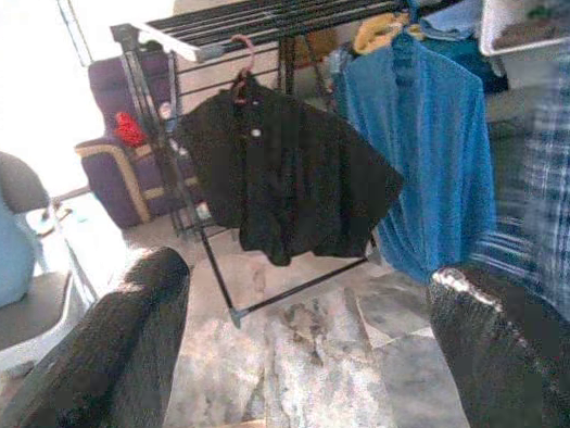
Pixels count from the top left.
Prompt: Is the black shirt at <281, 181>'s width under 80 cm? True or false?
Response: true

Prompt: Depth estimate for the blue shirt at <422, 154>, please.
Response: 95 cm

Prompt: Tell me the actual length of the black shirt at <281, 181>.
Response: 44 cm

